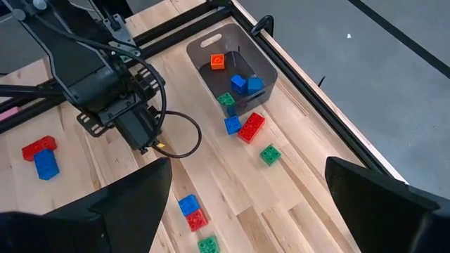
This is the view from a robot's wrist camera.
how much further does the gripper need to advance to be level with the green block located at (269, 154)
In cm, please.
32.6 centimetres.

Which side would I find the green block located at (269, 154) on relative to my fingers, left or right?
From what I can see, right.

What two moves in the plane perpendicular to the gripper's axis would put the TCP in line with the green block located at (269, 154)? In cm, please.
The gripper should go 7.1 centimetres right and 16.3 centimetres down.

